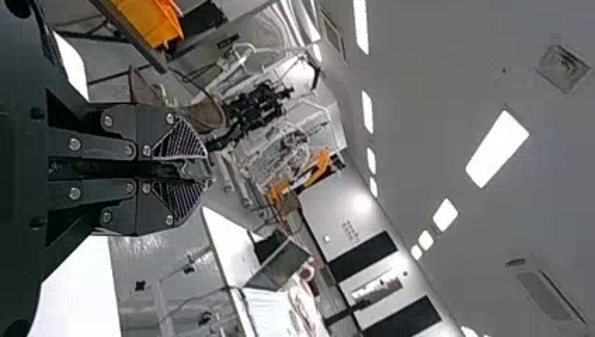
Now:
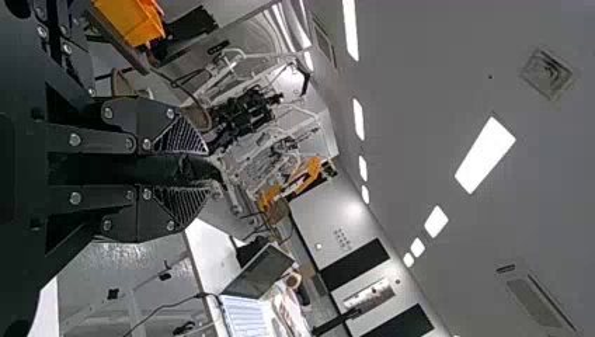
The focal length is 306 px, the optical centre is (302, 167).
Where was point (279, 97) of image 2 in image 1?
[290, 91]
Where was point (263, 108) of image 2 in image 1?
[273, 103]
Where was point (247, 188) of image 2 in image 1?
[257, 182]
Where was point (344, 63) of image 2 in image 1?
[354, 56]
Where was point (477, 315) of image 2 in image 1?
[486, 307]
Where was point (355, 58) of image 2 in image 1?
[365, 51]
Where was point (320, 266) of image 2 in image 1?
[328, 258]
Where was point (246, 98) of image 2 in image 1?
[257, 94]
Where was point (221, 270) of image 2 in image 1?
[242, 264]
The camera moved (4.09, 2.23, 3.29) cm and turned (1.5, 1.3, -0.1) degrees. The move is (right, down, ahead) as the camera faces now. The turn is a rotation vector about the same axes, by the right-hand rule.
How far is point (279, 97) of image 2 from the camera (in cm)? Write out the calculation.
In image 1: (290, 91)
Lens distortion: small
Corrected for the turn = (290, 91) rotated by (-1.5, -1.3, 0.1) degrees = (283, 99)
Disparity in x = 283 − 279 = 4 px, too small to triangulate
Depth by eye ≈ 333.0 cm
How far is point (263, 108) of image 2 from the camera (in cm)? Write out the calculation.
In image 1: (273, 103)
Lens distortion: small
Corrected for the turn = (273, 103) rotated by (-1.5, -1.3, 0.1) degrees = (266, 111)
Disparity in x = 266 − 263 = 3 px, too small to triangulate
Depth by eye ≈ 328.5 cm
